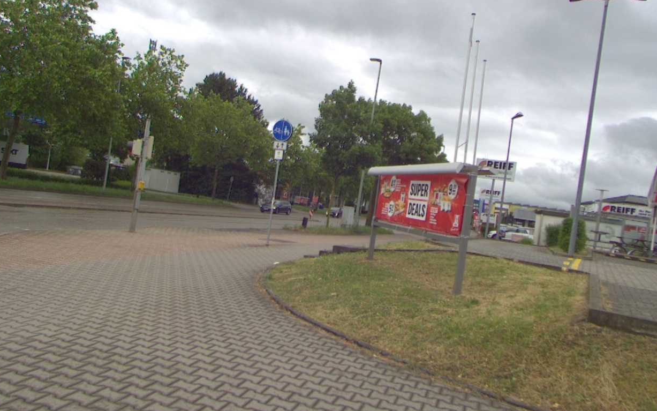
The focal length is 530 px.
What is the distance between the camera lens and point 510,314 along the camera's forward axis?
19.8ft

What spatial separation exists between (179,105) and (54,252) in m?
38.8

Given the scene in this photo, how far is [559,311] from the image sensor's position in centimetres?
595

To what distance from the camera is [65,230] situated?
41.4ft

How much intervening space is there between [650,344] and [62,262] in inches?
304

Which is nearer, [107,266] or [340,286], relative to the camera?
[340,286]

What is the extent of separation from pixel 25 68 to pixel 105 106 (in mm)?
5516

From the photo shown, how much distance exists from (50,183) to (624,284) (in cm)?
3831

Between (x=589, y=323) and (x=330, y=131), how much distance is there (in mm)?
22616

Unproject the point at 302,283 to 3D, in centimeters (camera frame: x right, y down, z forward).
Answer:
(-40, 115, 805)

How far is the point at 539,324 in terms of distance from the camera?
548 centimetres

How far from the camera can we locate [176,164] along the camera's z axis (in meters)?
74.5

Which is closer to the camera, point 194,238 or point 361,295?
point 361,295

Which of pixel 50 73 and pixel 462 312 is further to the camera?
pixel 50 73

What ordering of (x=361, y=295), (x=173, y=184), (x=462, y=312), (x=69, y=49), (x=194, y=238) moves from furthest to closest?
1. (x=173, y=184)
2. (x=69, y=49)
3. (x=194, y=238)
4. (x=361, y=295)
5. (x=462, y=312)

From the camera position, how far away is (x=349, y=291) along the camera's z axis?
721 centimetres

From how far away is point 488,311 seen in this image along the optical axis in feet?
20.5

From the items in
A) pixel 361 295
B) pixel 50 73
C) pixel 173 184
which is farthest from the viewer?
pixel 173 184

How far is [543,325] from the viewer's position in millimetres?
5448

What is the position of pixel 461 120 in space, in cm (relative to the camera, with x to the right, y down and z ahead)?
(492, -304, 1982)

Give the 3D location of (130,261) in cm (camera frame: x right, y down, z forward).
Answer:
(-340, 92, 893)

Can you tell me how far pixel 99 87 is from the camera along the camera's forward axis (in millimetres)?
30254

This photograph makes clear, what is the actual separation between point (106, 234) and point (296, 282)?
7.24 metres
